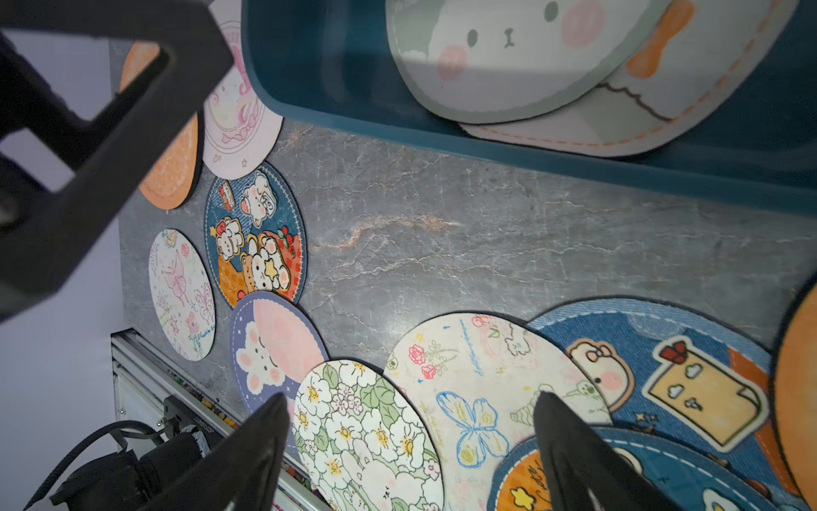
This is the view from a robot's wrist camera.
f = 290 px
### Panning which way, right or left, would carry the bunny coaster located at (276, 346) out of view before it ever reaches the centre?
right

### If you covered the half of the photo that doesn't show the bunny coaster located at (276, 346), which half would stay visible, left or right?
left

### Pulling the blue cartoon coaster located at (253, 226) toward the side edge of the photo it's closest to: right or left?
left

